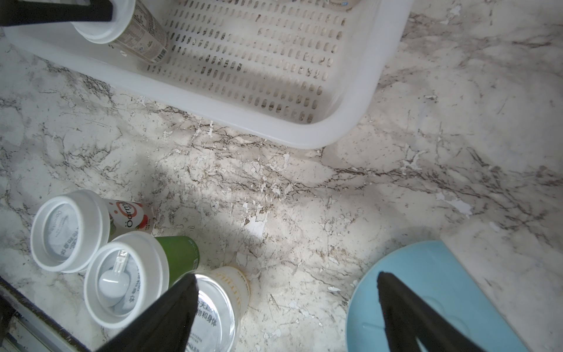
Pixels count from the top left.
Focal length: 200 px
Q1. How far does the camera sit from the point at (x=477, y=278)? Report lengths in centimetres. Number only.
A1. 17.5

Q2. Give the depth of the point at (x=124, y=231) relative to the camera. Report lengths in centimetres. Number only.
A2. 21.0

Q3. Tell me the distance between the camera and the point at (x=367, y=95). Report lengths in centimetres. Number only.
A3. 11.3

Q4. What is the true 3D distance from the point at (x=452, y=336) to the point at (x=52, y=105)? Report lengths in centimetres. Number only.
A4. 51.2

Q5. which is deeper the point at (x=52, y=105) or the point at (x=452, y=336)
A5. point at (x=52, y=105)

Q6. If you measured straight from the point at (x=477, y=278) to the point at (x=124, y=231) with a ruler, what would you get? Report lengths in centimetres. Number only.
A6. 34.5

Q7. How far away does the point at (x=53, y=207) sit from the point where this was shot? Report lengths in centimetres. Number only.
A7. 18.6

